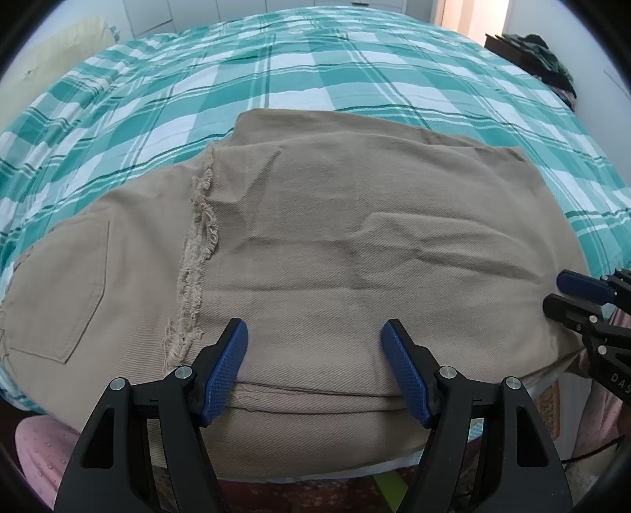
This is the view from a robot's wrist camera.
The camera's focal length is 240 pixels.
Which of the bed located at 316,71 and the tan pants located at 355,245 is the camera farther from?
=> the bed
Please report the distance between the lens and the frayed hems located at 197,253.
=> roughly 12.9 centimeters
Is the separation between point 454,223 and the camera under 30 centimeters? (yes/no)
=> yes
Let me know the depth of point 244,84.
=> roughly 28.7 centimeters
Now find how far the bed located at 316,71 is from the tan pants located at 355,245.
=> roughly 32.9 centimeters
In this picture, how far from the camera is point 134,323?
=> roughly 11.3 centimeters
